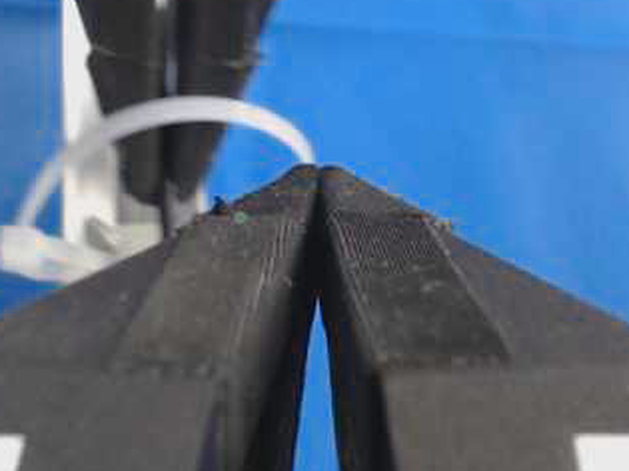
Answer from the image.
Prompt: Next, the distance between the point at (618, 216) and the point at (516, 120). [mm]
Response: 36mm

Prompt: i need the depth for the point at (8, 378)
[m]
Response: 0.076m

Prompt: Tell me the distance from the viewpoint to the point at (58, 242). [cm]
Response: 24.0cm

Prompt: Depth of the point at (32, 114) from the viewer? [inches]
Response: 11.9in

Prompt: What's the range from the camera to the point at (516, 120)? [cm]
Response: 32.7cm

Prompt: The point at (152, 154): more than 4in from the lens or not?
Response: yes

